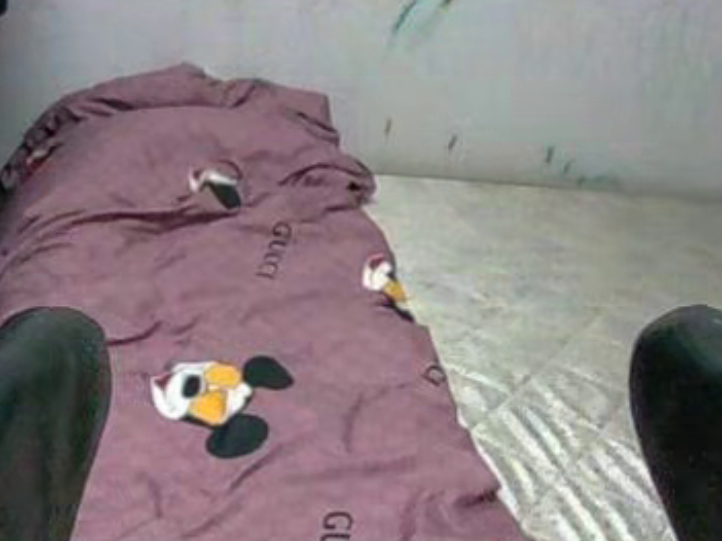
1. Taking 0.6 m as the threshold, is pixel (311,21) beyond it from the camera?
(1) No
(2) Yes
2
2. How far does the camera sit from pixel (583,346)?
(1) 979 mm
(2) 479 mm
1
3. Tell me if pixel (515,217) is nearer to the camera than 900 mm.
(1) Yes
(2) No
2
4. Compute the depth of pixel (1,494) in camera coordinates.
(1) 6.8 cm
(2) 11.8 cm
1
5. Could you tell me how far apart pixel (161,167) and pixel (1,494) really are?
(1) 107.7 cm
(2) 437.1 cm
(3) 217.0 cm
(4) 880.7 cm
1
